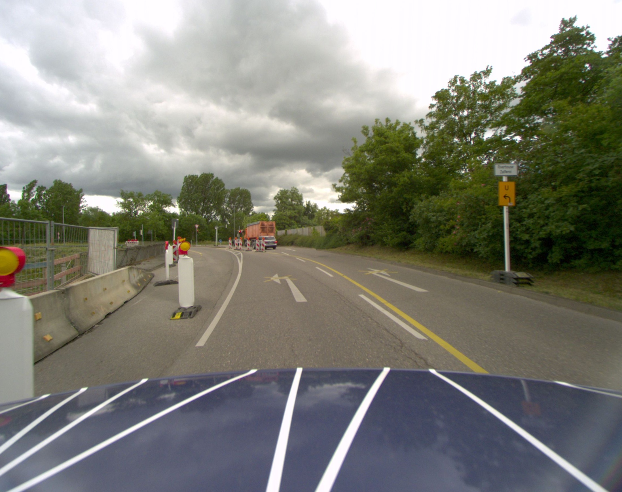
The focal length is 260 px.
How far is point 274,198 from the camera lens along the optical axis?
6785cm

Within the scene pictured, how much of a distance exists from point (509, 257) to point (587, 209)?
2.13 m

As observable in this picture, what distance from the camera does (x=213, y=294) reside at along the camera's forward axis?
7.97 m

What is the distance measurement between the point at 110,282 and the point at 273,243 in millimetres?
23044

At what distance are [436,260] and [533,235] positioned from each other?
5768 millimetres

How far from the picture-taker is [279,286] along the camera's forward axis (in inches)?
342

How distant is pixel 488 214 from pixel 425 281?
2.77 metres

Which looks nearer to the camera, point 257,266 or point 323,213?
point 257,266

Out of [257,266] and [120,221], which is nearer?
[257,266]

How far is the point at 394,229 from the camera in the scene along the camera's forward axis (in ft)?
53.1

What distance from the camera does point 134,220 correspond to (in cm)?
6935

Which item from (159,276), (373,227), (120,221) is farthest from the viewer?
(120,221)

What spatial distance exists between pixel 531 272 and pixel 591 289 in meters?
1.57

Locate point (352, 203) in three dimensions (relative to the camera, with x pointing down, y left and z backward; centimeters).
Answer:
(-364, -349, -2216)

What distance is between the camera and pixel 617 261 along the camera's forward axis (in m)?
6.11

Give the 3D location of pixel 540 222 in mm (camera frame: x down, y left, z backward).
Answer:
(-601, -5704, -6701)

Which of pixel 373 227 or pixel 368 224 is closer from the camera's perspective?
pixel 373 227

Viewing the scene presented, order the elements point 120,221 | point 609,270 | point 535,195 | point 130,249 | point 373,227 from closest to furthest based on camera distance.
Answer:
point 609,270
point 535,195
point 130,249
point 373,227
point 120,221

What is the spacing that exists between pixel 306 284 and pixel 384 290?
2.62 meters

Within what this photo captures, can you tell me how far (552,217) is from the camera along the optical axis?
21.1ft

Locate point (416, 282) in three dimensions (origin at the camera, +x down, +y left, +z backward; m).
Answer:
(1.20, -3.47, -8.79)

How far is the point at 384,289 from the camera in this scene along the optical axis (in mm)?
7703

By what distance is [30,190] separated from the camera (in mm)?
64347
